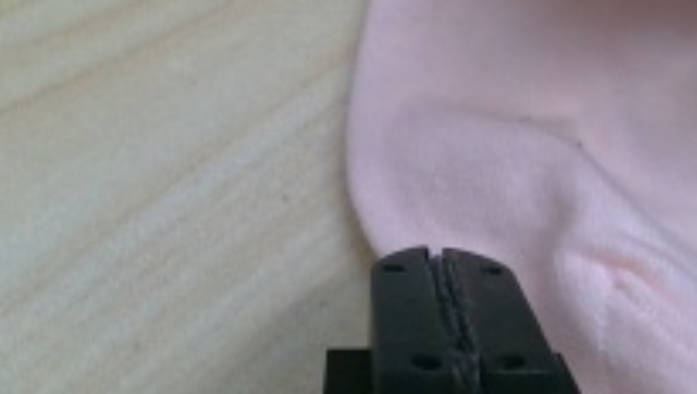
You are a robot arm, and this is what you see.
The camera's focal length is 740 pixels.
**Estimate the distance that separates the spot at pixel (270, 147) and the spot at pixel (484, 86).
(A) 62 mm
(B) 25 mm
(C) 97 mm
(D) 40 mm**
(D)

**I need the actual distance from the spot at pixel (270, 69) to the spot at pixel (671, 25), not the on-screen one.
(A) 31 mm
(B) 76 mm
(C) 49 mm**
(B)

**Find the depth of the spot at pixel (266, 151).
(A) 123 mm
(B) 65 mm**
(A)

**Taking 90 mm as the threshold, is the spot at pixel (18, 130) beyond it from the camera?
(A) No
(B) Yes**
(B)

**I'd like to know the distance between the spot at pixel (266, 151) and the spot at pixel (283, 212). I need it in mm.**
11 mm

